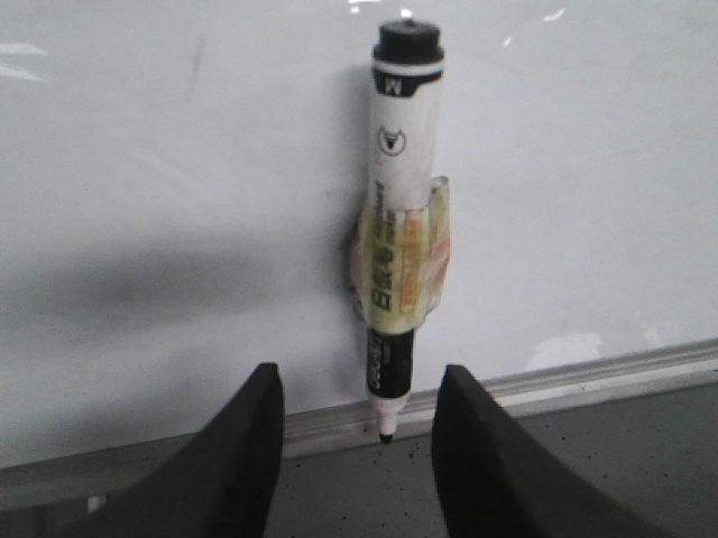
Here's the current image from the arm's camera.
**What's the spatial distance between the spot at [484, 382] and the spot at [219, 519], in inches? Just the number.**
6.0

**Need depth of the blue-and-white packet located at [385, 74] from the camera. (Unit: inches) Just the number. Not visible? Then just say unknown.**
unknown

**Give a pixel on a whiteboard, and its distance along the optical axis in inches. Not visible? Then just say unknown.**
[157, 202], 6.0 inches

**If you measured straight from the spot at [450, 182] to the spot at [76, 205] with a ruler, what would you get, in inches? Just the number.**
4.1

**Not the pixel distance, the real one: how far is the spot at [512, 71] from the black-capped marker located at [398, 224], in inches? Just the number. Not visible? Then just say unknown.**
2.0

